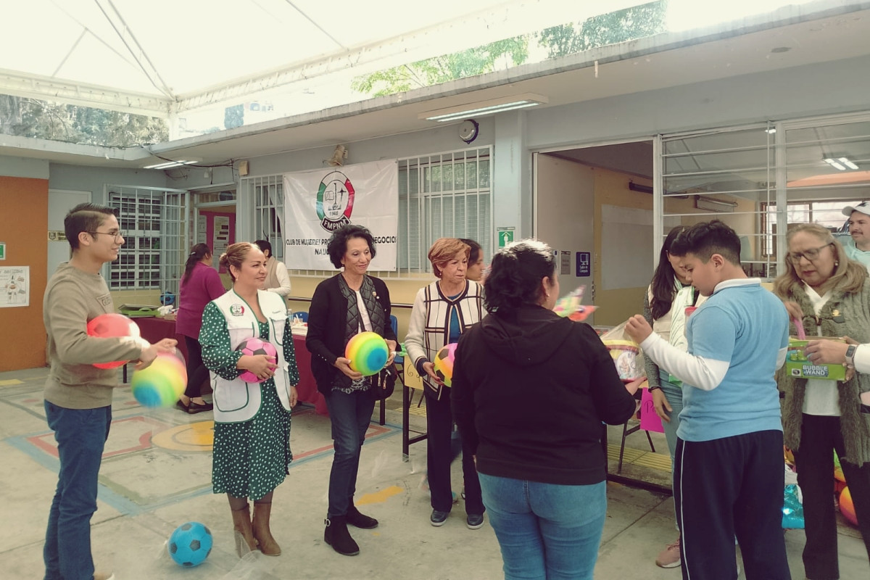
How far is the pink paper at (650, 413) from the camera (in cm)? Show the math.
Edge pixels: (643, 388), (655, 432)
True span ≈ 26.9 cm
Span in the image = √((655 − 643)² + (432 − 388)²) = 46 px
Focal length ≈ 610 px
Depth = focal length × true span ÷ span in the image = 610 × 26.9 ÷ 46 = 356.7 cm
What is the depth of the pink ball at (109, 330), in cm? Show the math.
Edge pixels: (112, 313), (112, 369)
True span ≈ 22.4 cm
Span in the image = 369 − 313 = 56 px
Depth = focal length × true span ÷ span in the image = 610 × 22.4 ÷ 56 = 244.0 cm
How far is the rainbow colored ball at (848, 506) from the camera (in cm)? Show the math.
Edge pixels: (844, 486), (854, 525)
True span ≈ 22.1 cm
Span in the image = √((854 − 844)² + (525 − 486)²) = 40 px
Depth = focal length × true span ÷ span in the image = 610 × 22.1 ÷ 40 = 337.0 cm
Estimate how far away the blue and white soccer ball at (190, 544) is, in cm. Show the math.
Edge pixels: (190, 521), (190, 567)
True span ≈ 21.6 cm
Span in the image = 567 − 521 = 46 px
Depth = focal length × true span ÷ span in the image = 610 × 21.6 ÷ 46 = 286.4 cm
